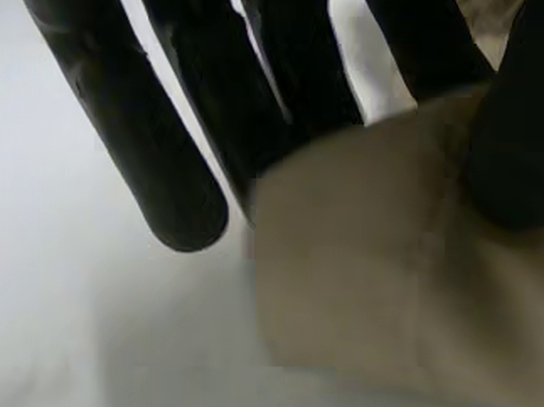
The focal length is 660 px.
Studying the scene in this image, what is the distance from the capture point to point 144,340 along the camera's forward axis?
7.05 inches

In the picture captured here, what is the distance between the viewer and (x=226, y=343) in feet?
0.553

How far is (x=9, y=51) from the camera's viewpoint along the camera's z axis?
0.419 m

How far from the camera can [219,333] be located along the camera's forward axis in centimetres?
17.2

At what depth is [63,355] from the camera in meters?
0.185

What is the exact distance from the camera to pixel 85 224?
9.24 inches

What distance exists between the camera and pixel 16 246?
0.780ft

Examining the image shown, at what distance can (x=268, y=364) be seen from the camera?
0.521 ft

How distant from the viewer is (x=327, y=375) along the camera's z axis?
150 millimetres
